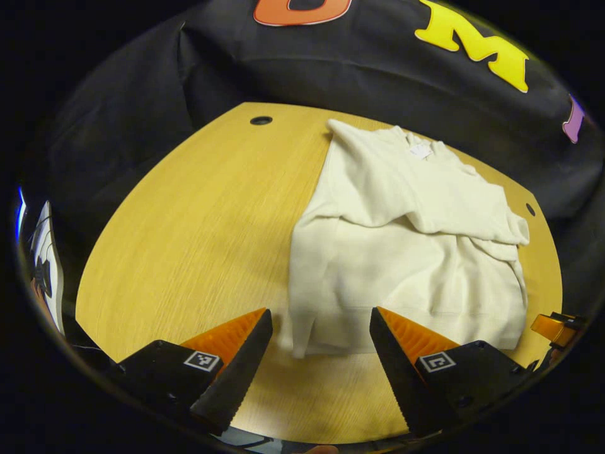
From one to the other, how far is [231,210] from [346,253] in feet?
0.546

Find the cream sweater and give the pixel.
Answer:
(403, 252)

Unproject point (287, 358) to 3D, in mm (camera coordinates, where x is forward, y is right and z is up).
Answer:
(164, -21, -150)

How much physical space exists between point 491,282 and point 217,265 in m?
0.378

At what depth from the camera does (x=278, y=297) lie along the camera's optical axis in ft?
0.663

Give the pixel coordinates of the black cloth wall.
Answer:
[315, 69]

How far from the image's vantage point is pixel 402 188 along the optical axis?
0.260 meters

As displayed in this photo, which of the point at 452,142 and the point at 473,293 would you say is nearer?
the point at 473,293

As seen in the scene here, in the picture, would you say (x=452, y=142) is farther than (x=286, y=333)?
Yes

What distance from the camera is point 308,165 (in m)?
0.323

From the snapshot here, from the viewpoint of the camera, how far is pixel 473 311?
16.8cm

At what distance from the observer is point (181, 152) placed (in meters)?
0.349

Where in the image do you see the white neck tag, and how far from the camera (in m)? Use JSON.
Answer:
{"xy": [420, 151], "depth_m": 0.363}

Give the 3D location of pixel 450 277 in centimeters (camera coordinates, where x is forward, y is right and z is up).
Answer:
(19.8, 18.7, -7.3)

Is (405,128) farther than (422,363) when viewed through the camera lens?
Yes

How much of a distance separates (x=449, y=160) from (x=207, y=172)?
516mm

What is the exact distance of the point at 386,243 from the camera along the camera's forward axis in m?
0.234

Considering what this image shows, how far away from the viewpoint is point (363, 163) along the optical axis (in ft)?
0.956

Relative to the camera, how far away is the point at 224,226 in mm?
251

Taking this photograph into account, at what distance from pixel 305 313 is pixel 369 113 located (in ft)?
1.792
